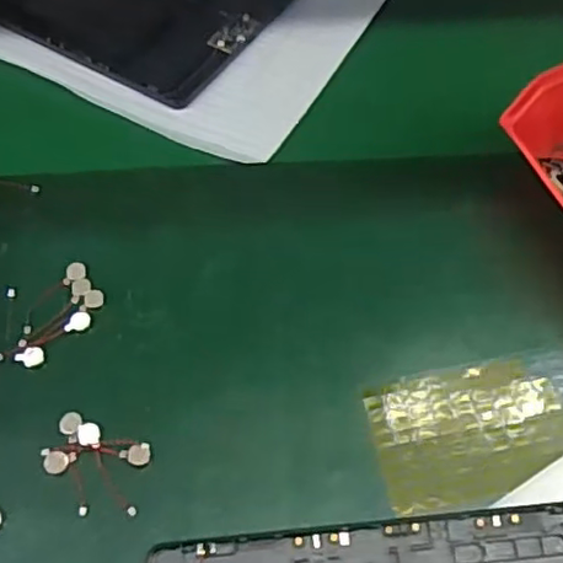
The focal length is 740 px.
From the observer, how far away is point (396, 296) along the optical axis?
1.211 feet

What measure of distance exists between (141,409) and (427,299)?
14.9cm

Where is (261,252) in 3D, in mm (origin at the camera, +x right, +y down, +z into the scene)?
(-11, -15, 382)

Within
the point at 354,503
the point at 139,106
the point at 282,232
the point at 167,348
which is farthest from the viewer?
the point at 139,106

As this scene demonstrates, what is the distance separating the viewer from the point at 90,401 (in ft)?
1.114

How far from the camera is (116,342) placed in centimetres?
35.5

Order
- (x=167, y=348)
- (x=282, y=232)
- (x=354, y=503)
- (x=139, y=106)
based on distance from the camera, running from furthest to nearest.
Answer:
(x=139, y=106) → (x=282, y=232) → (x=167, y=348) → (x=354, y=503)

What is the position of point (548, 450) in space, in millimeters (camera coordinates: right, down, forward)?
(118, 74, 325)

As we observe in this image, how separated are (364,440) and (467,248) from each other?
0.394 feet

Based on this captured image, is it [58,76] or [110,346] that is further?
[58,76]

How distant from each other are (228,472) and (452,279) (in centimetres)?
14.9

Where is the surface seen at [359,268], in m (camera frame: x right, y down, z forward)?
(0.040, -0.007, 0.378)

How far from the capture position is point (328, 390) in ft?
1.115

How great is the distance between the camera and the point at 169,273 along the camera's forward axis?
1.226ft

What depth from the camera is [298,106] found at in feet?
1.467

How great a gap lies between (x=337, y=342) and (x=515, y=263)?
0.340ft

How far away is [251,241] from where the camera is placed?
0.386 m

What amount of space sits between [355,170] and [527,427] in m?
0.169

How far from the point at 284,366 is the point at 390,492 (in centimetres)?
7.4

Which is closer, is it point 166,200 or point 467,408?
point 467,408

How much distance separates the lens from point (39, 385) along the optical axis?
34.5cm

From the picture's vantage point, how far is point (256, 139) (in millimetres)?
430

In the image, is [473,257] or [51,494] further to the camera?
[473,257]
